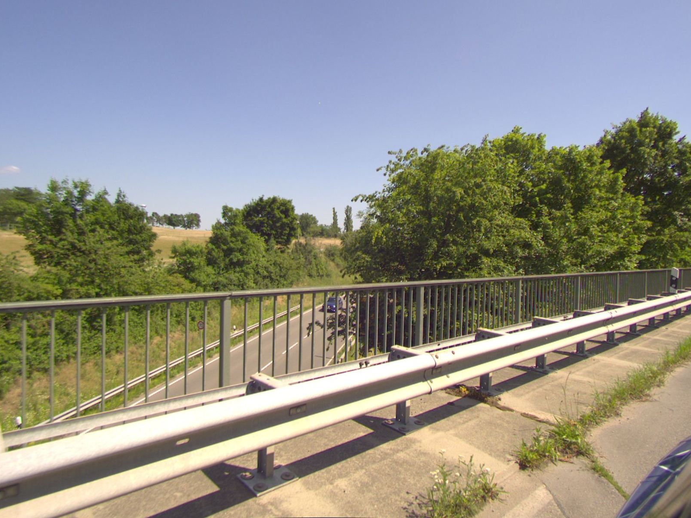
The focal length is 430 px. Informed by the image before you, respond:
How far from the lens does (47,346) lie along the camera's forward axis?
22.3 m

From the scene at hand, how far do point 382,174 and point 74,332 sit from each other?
21191 mm

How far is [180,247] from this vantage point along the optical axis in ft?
136

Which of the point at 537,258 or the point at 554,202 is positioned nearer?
the point at 537,258

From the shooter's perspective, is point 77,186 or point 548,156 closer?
point 548,156

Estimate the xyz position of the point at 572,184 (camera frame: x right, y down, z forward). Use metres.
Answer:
(7.83, -2.48, 15.23)

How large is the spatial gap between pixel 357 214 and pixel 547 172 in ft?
23.3

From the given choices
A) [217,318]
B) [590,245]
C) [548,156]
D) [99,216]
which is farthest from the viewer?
[217,318]

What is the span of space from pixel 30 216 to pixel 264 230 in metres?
34.1

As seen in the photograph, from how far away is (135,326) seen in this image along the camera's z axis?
29872mm

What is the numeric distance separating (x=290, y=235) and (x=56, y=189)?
118 feet

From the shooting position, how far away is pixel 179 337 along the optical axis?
33174 mm

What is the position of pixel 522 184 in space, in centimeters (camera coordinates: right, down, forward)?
(737, -298, 1832)

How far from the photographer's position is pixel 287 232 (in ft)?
195

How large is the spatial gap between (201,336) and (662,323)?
27265 millimetres

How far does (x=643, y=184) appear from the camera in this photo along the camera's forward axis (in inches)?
907

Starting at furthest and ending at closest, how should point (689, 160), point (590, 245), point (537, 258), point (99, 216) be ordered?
point (99, 216) > point (689, 160) > point (537, 258) > point (590, 245)

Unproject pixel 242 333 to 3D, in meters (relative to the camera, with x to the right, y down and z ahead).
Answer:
(-8.93, 6.17, 36.84)

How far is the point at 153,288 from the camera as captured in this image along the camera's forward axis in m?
32.0

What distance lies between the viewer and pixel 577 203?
621 inches

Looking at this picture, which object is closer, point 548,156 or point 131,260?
point 548,156

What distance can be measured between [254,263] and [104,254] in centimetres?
2183

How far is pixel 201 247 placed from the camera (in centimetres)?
4048
